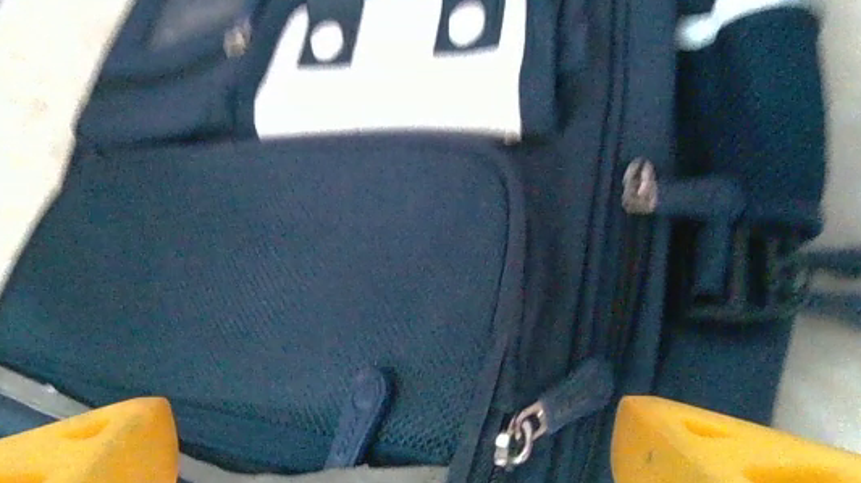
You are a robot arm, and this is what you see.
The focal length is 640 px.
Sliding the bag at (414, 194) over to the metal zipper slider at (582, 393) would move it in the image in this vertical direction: down.
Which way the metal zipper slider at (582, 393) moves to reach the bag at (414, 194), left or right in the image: left.
